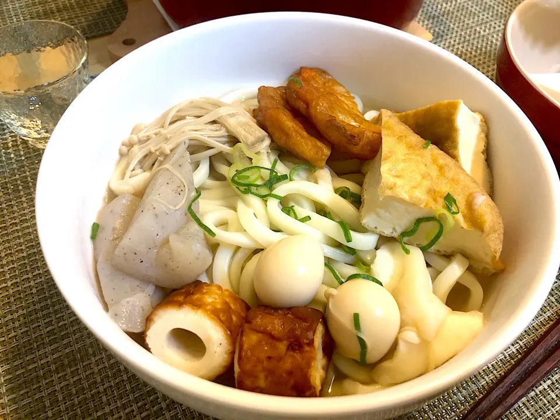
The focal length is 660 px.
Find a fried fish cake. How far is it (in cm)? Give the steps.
Position in the image: (283, 351)
Opposite edges: (234, 366), (331, 338)
Size in pixels = sqrt((331 - 234)^2 + (366 - 338)^2) = 101 px
Actual size: about 3.4 cm
Depth = focal length * actual size / size in pixels = 660 * 3.4 / 101 = 22.2 cm
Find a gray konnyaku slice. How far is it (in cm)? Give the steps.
Position in the image: (165, 229)
Opposite edges: (157, 285), (177, 146)
Size in pixels = sqrt((177 - 157)^2 + (285 - 146)^2) = 140 px
Actual size: about 5.3 cm
Depth = focal length * actual size / size in pixels = 660 * 5.3 / 140 = 25.0 cm
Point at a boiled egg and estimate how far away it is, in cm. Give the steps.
Position in the image: (368, 317)
Opposite edges: (345, 282), (381, 357)
Size in pixels = sqrt((381 - 345)^2 + (357 - 282)^2) = 83 px
Actual size: about 2.9 cm
Depth = focal length * actual size / size in pixels = 660 * 2.9 / 83 = 23.1 cm
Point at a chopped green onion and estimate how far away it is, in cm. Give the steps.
Position in the image: (360, 339)
Opposite edges: (355, 312), (364, 364)
Size in pixels = sqrt((364 - 355)^2 + (364 - 312)^2) = 53 px
Actual size: about 1.8 cm
Depth = focal length * actual size / size in pixels = 660 * 1.8 / 53 = 22.4 cm
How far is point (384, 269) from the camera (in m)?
0.258
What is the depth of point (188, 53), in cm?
30.3
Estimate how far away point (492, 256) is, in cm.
24.7
